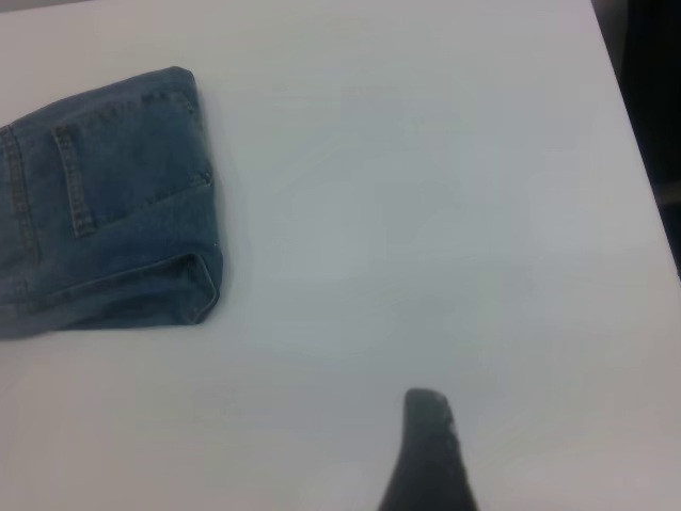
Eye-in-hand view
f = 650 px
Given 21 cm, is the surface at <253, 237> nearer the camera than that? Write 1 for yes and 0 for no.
0

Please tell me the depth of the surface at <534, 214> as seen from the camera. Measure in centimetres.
48.8 cm.

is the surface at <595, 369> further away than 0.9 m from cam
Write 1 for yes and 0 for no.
0

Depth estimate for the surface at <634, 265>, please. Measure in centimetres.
45.5 cm.

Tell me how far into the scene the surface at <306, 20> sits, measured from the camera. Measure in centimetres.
64.6 cm.

